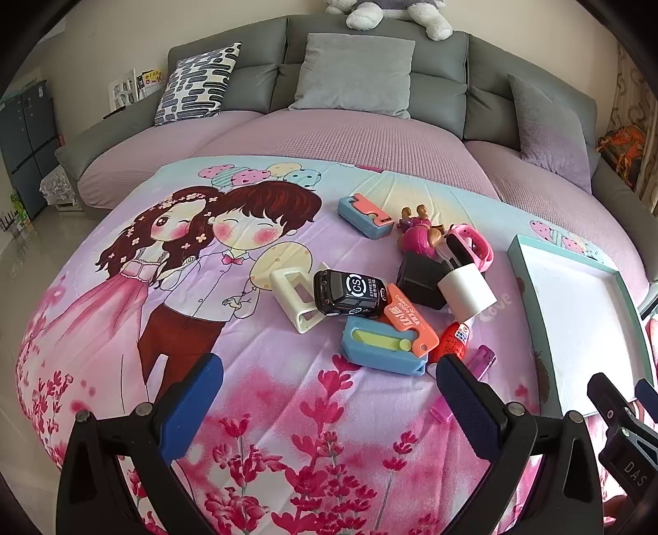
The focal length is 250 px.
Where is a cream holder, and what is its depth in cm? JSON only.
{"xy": [294, 296], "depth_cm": 19.6}
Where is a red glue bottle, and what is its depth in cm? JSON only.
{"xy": [452, 339], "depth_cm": 18.8}
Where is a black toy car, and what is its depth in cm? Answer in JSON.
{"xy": [350, 293], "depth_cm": 17.9}
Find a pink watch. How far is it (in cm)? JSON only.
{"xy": [471, 246], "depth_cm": 24.3}
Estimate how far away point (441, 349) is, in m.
0.183
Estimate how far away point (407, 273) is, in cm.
21.8
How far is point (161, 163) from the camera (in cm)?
54.9
